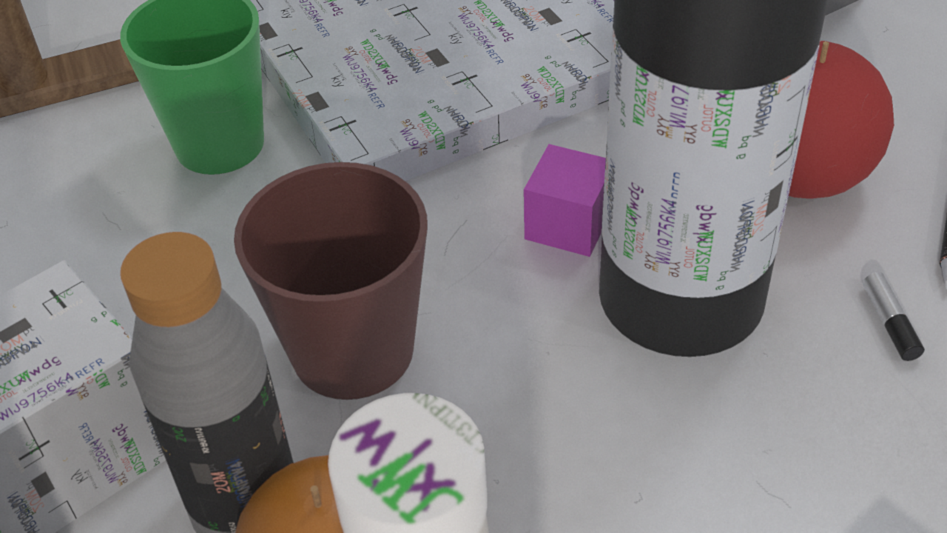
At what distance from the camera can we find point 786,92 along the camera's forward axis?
1.448ft

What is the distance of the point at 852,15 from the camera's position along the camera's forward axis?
2.306 feet

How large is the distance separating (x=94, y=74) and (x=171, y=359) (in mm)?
321

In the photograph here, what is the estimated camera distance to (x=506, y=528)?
1.602ft

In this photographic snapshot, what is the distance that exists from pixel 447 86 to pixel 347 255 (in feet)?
0.442

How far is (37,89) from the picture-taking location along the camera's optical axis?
669mm

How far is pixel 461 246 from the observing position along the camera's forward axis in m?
0.593

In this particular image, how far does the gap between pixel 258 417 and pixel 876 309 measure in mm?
282

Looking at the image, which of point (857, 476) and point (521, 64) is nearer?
point (857, 476)

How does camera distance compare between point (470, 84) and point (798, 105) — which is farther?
point (470, 84)

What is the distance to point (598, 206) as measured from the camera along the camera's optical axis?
22.53 inches

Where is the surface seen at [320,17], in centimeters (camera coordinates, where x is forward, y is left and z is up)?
(68.6, 8.5, 13.8)

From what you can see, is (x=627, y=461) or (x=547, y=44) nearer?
(x=627, y=461)

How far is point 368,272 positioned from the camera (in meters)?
0.553

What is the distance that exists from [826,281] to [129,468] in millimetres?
319

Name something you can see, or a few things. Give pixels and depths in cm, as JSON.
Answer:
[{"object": "cup", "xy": [336, 254], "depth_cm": 54.7}, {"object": "battery", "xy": [893, 317], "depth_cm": 54.0}]

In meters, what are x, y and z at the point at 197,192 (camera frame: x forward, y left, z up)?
(0.626, 0.140, 0.037)

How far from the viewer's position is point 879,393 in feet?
1.723
